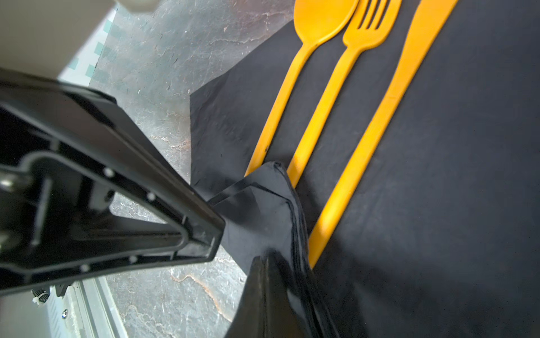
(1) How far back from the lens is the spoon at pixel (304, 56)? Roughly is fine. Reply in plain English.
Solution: The spoon at pixel (304, 56) appears at a camera distance of 5 inches.
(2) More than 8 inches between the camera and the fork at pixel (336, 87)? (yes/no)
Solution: no
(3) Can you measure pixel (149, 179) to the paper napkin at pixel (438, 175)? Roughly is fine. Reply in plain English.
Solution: distance from pixel (149, 179) to the paper napkin at pixel (438, 175) is roughly 4 inches
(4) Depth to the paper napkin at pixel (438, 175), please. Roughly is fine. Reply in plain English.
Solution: The depth of the paper napkin at pixel (438, 175) is 3 inches.
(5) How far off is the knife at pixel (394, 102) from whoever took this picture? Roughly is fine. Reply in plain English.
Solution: The camera's distance to the knife at pixel (394, 102) comes out to 3 inches.
